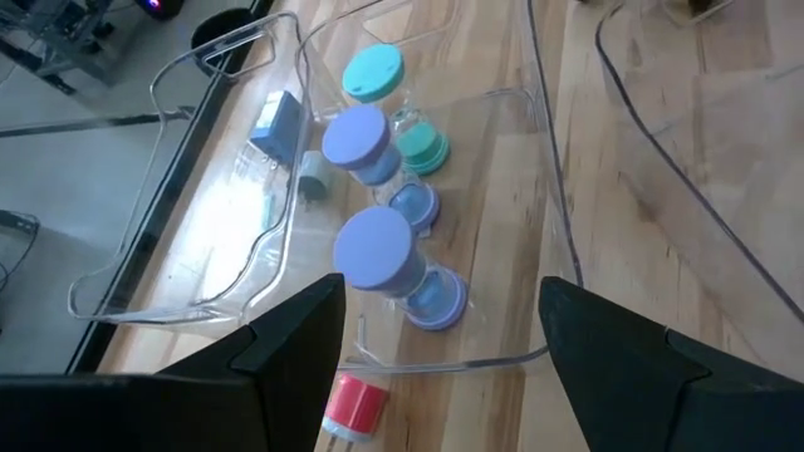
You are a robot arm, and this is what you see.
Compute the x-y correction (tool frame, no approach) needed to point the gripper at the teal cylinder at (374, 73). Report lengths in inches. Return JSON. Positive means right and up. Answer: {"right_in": -1.2, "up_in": 2.4}
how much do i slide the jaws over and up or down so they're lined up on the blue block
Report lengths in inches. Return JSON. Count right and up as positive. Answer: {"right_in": -5.2, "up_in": 0.8}
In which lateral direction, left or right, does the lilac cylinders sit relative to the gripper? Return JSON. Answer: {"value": "left"}
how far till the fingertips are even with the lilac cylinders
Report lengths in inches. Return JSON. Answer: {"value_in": 3.5}
